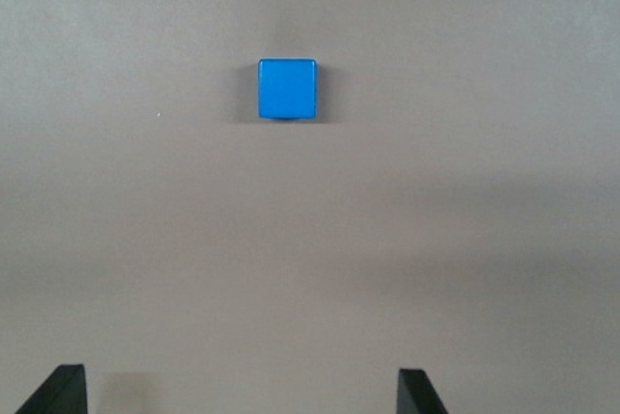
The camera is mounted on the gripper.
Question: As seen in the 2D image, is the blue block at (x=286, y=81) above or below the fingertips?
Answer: above

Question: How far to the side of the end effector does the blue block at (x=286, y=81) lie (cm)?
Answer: 1.7cm right

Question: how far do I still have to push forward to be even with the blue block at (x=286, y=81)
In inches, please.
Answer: 12.1in

